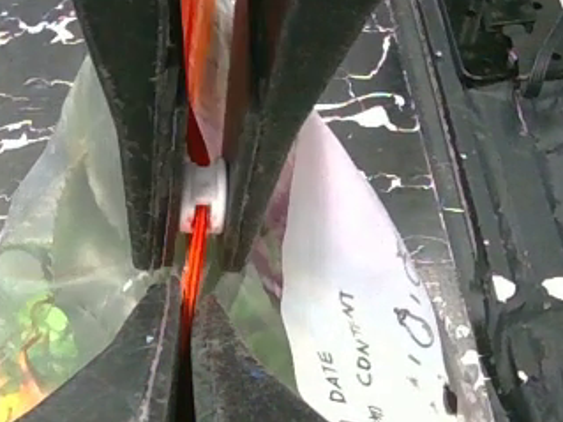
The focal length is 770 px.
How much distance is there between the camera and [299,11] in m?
0.113

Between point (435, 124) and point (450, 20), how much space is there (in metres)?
0.074

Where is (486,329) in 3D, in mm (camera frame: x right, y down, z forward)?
(101, 59, 394)

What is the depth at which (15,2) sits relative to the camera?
19.86 inches

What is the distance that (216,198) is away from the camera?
149mm

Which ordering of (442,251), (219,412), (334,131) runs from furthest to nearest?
(334,131) > (442,251) > (219,412)

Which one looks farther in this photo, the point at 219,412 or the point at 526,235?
the point at 526,235

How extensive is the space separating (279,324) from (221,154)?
0.133 feet

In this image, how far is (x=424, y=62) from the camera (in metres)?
0.475

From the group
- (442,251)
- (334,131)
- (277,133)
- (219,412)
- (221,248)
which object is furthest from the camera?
(334,131)

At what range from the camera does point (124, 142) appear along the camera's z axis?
13.0 cm

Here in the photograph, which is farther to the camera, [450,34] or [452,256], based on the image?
[450,34]

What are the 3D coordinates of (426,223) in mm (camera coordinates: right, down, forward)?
(76, 7, 419)

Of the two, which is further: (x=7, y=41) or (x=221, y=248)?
(x=7, y=41)

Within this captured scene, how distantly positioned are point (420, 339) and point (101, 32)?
10.7 centimetres

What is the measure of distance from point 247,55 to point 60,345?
0.258 feet

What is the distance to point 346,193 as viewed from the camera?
184 millimetres

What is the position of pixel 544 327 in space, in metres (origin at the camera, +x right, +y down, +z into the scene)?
(0.129, 0.058, 0.393)

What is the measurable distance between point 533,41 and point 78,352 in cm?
38.4

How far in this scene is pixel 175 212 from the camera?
0.485 ft

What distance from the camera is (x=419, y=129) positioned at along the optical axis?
44.9 cm

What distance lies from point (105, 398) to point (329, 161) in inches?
4.14

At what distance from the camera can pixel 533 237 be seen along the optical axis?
0.416 meters
